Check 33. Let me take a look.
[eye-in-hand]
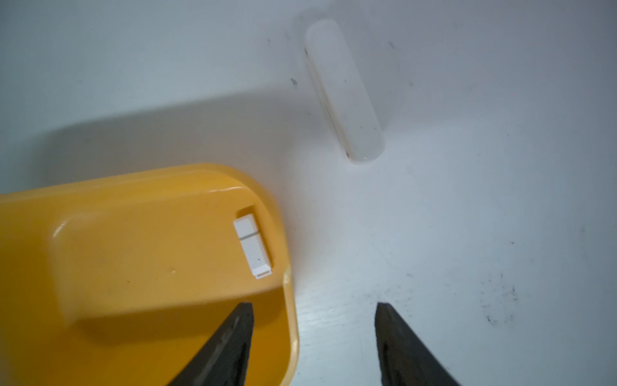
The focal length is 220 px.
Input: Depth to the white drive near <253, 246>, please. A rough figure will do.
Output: 20 cm.
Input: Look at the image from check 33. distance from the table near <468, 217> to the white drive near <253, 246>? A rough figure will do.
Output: 20 cm.
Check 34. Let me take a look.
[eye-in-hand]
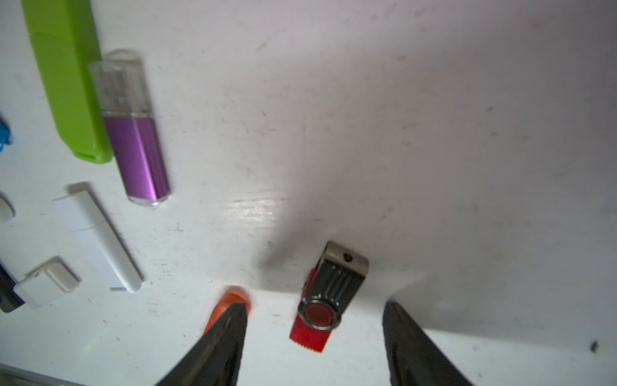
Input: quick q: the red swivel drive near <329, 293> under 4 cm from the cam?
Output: No.
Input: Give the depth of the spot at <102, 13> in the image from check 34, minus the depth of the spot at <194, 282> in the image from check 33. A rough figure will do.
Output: -13 cm.
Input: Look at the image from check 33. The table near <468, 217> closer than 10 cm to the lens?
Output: No.
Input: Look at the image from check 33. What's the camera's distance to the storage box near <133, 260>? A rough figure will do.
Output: 21 cm.
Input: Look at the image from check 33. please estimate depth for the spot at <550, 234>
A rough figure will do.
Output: 20 cm.
